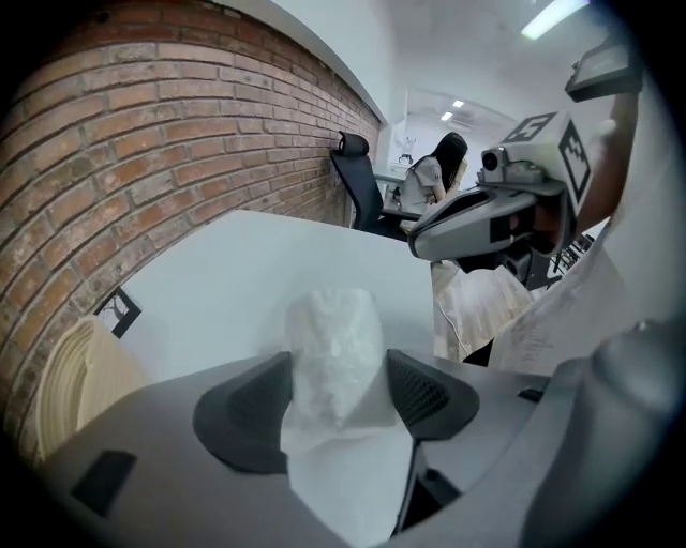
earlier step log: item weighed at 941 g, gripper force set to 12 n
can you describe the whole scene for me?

a gripper is holding a white, slightly translucent item over a white table next to a brick wall. another hand-held gripper with a small camera and printed markers is on the right. in the background there's an office chair and a person with dark hair sitting down.

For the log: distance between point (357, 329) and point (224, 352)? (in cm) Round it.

17 cm.

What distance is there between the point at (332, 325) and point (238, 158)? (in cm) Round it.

62 cm.

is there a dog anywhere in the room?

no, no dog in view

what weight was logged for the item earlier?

the item was logged at 941 g.

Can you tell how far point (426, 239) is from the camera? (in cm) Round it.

12 cm.

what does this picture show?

it's a fisheye view of a gripper holding something white and crinkly above a white table, with a brick wall on the left and an office area behind.

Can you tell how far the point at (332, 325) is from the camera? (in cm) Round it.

10 cm.

